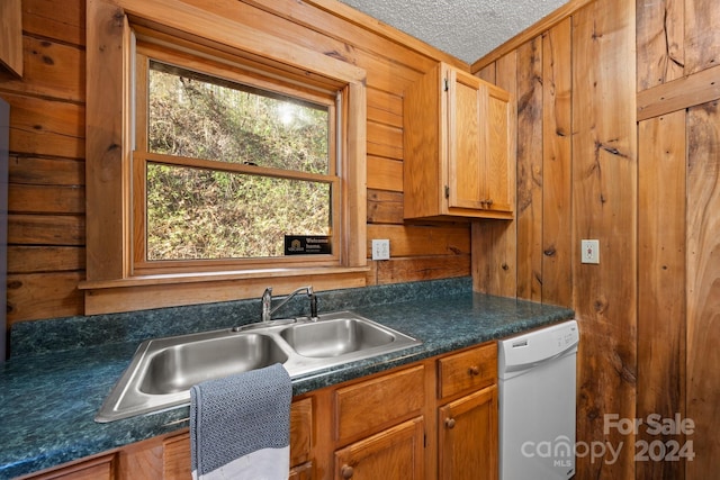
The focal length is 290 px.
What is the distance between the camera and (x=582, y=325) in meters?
1.48

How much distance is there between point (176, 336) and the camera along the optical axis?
113cm

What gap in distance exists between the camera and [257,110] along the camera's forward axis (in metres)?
1.45

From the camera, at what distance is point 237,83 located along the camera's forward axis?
4.59 feet

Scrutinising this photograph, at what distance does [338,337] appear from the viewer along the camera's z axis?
53.7 inches

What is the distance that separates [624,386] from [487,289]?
0.79 metres

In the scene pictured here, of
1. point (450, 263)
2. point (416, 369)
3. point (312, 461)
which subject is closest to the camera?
point (312, 461)

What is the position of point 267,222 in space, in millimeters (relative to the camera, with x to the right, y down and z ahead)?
(-464, -90, 1451)

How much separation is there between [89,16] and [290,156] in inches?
33.5

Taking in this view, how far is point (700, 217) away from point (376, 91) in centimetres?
156

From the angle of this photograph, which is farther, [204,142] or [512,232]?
[512,232]

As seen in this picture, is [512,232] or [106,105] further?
[512,232]

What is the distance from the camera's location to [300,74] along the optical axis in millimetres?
1470

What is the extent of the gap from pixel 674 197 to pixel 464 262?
41.5 inches

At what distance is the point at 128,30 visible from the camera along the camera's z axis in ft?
3.67

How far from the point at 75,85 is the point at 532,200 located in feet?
7.05

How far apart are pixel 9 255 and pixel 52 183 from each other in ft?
0.87

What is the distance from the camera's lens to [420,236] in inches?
71.8

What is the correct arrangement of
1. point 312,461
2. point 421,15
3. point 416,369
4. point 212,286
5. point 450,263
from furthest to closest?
point 450,263, point 421,15, point 212,286, point 416,369, point 312,461

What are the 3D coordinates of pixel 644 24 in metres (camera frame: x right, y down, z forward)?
(1.25, -0.95, 1.28)

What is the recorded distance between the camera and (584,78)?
4.84 ft

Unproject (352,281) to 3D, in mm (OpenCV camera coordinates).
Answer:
(-40, 225, 1569)

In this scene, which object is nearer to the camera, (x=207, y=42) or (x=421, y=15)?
(x=207, y=42)
